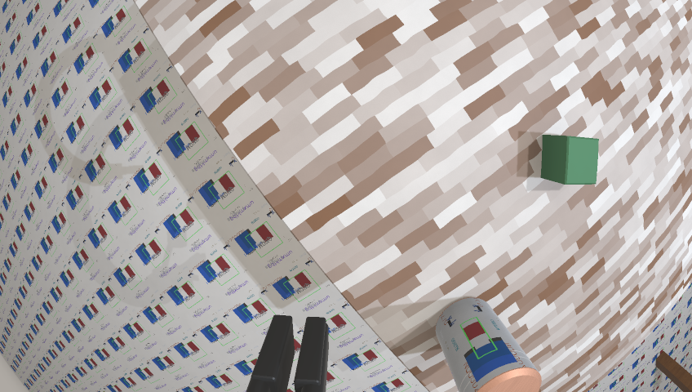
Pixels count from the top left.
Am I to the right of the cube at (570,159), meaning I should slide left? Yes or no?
no
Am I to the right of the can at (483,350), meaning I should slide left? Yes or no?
no
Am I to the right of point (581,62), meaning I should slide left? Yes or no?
no
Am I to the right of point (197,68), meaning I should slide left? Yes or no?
yes
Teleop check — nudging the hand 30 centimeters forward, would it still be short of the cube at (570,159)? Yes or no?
no
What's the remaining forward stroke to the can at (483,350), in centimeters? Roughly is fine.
7
